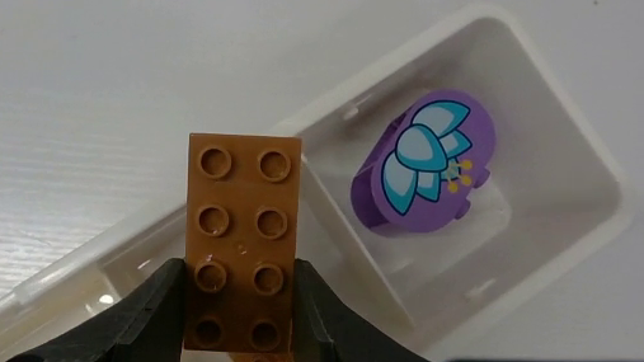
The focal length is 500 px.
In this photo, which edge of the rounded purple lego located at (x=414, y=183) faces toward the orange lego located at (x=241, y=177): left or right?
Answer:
left
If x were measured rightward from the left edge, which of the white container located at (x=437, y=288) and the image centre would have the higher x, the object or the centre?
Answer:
the object
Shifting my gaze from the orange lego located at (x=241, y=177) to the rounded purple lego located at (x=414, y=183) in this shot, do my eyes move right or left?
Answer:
right
